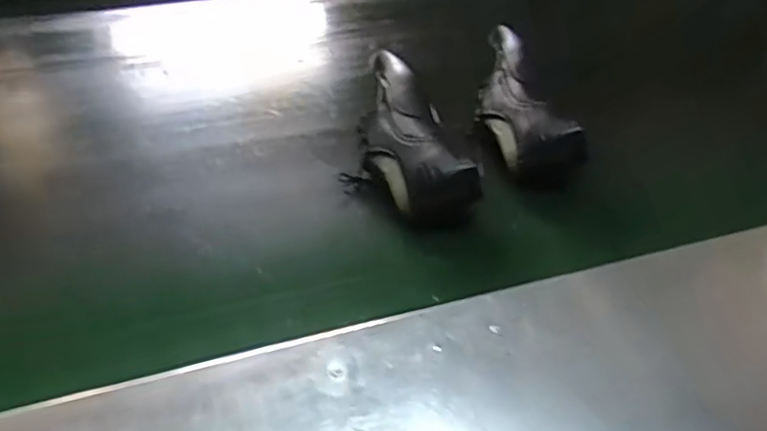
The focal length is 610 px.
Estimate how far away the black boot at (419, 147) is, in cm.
76.7
